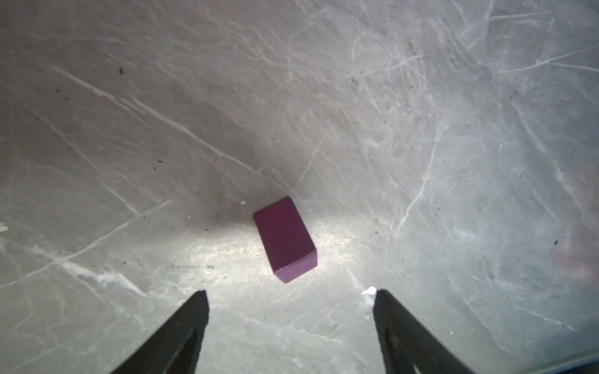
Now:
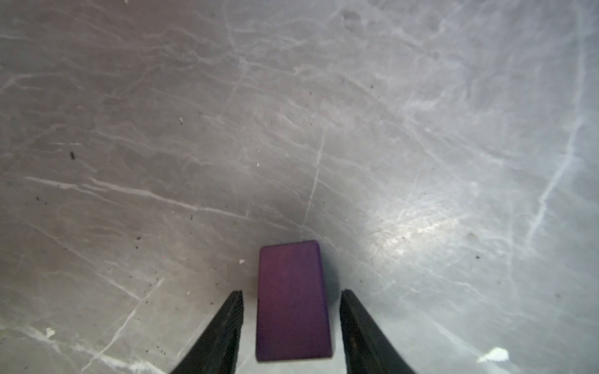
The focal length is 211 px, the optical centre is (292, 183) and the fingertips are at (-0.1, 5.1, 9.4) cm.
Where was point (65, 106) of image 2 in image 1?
[133, 30]
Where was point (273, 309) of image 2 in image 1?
[273, 235]
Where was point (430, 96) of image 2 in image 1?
[377, 140]
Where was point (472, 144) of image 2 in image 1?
[388, 172]
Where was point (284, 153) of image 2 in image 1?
[296, 140]
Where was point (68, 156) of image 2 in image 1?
[116, 69]
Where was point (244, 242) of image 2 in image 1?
[250, 189]
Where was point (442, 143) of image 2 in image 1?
[376, 167]
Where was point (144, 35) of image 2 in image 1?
[229, 20]
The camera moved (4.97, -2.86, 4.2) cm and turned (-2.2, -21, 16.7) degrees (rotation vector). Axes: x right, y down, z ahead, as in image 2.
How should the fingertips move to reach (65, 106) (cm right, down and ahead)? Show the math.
In image 1: (133, 30)
Lens distortion: small
Without the rotation = (133, 30) rotated by (2.2, 21, -16.7) degrees = (199, 83)
Disparity in x = 199 − 65 = 134 px
Pixels from centre = 199 − 292 = -93 px
Depth = (focal length × move right − pixels from centre × move ahead) ÷ disparity = (211 × 4.97 − (-93) × 4.2) ÷ 134 = (1048.67 − (-390.6)) ÷ 134 = 1439.27 ÷ 134 = 10.7 cm
Right of the camera ≈ -11.5 cm
Down from the camera ≈ -3.7 cm
From the fingertips = (right, down, depth) − fingertips = (-11.5, -3.7, 10.7) − (-0.1, 5.1, 9.4) = (-11.4, -8.8, 1.3) cm
Between the fingers? no
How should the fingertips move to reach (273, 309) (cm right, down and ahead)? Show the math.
In image 1: (273, 235)
Lens distortion: small
Without the rotation = (273, 235) rotated by (2.2, 21, -16.7) degrees = (366, 221)
Disparity in x = 366 − 273 = 93 px
Pixels from centre = 366 − 292 = 74 px
Depth = (focal length × move right − pixels from centre × move ahead) ÷ disparity = (211 × 4.97 − 74 × 4.2) ÷ 93 = (1048.67 − 310.8) ÷ 93 = 737.87 ÷ 93 = 7.9 cm
Right of the camera ≈ -0.7 cm
Down from the camera ≈ 4.4 cm
From the fingertips = (right, down, depth) − fingertips = (-0.7, 4.4, 7.9) − (-0.1, 5.1, 9.4) = (-0.6, -0.7, -1.5) cm
Between the fingers? maybe
